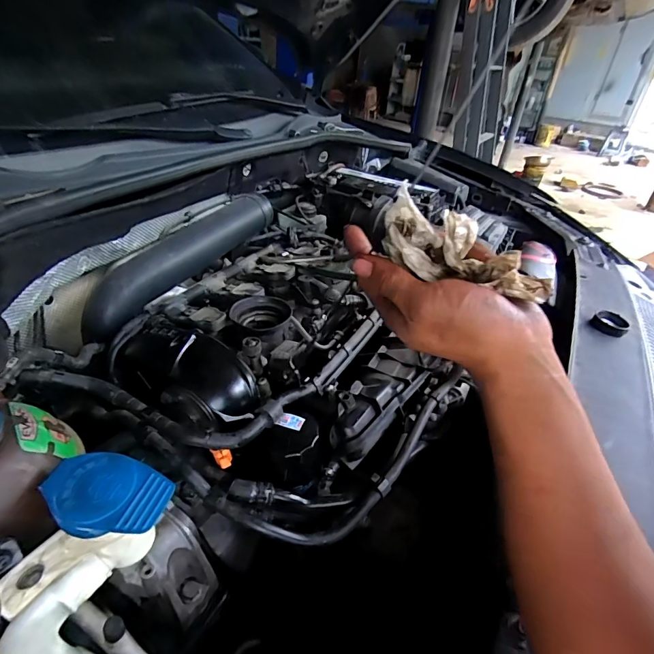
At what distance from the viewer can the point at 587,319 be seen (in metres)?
0.658

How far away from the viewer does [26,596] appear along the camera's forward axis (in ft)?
0.963

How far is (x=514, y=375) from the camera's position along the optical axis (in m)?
0.229

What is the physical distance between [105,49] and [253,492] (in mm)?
1547

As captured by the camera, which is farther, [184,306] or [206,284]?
[206,284]

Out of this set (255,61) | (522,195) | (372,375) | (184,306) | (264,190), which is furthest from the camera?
(255,61)

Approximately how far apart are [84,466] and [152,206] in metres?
0.489

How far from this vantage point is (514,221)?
44.18 inches

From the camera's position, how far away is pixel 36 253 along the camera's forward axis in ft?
1.756

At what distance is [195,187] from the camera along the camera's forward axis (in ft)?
2.473

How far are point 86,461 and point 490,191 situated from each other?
46.33 inches

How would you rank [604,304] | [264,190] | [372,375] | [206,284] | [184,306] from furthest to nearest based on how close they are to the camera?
[264,190], [604,304], [206,284], [184,306], [372,375]

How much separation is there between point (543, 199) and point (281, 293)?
2.926 feet

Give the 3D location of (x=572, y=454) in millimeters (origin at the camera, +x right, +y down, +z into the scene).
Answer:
(134, 70, 222)

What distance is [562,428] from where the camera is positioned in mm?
224

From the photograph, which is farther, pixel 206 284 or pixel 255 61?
pixel 255 61

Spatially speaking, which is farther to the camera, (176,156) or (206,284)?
(176,156)

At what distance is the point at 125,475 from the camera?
0.320 metres

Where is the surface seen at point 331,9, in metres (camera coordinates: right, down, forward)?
(0.012, -0.840, 1.072)

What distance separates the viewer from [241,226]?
30.33 inches

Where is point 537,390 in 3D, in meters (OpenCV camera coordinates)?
(0.118, 0.035, 0.227)

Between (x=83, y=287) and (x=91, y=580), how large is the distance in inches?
22.35

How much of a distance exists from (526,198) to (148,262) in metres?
1.040
